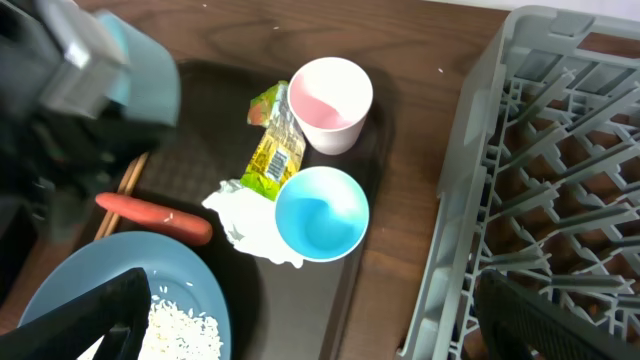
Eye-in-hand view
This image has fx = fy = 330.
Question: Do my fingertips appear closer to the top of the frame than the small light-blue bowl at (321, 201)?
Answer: No

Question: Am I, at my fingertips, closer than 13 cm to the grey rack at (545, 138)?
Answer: No

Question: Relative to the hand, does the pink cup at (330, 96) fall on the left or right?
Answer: Right

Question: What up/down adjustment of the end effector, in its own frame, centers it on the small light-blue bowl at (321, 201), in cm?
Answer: Down by 8.0 cm

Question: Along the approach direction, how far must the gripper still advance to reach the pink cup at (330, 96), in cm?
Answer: 26.1 cm

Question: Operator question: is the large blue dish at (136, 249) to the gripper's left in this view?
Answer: Yes

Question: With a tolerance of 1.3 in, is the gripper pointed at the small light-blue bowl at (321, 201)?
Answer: No

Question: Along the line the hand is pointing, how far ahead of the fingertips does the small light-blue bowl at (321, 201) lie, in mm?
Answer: 205 mm

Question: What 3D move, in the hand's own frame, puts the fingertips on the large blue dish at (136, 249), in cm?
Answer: Left by 17.7 cm, down by 12.3 cm, forward by 18.5 cm

